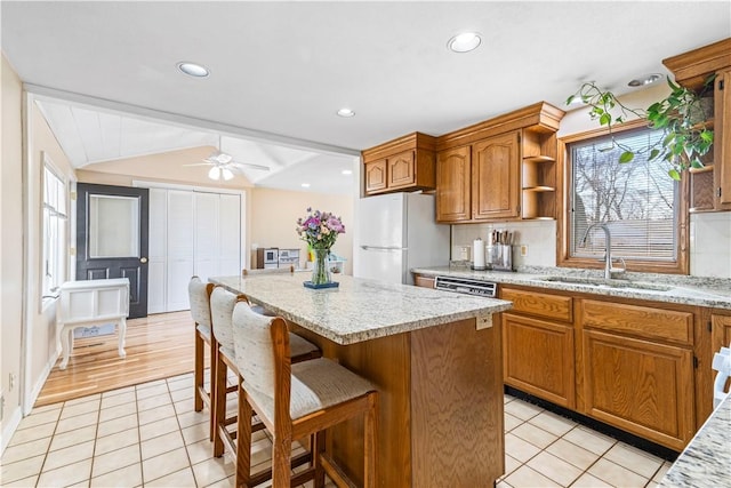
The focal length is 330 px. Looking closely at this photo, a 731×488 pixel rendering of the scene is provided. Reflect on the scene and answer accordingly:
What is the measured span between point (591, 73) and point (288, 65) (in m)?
1.92

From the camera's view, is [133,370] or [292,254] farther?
[292,254]

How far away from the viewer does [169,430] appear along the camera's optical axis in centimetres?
216

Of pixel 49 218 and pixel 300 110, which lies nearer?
pixel 300 110

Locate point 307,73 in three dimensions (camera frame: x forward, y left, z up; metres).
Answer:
(2.17, 0.37, 1.11)

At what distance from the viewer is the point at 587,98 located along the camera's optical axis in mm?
2289

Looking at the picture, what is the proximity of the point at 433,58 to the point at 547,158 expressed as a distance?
1.45 meters

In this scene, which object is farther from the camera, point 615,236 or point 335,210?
point 335,210

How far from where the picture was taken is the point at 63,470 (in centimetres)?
177

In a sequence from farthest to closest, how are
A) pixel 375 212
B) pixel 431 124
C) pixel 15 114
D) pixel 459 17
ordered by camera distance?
pixel 375 212 > pixel 431 124 > pixel 15 114 > pixel 459 17

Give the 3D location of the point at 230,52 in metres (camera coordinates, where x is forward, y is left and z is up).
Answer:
(1.91, 0.77, 1.10)

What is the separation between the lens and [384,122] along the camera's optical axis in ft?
10.1

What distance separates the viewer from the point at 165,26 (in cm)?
169

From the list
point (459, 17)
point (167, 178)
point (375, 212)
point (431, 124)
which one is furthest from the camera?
point (167, 178)

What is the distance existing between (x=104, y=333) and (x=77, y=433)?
2.64 m

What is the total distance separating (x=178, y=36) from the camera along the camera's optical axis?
1763mm

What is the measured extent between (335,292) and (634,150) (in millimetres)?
2417

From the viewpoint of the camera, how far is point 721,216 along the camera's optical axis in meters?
2.06

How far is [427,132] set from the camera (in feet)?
11.0

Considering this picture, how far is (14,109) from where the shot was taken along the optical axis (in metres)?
2.13

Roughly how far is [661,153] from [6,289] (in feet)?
13.9

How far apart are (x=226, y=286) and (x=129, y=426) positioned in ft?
3.66

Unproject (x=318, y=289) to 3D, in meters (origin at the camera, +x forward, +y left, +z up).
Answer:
(2.05, 0.29, -0.28)
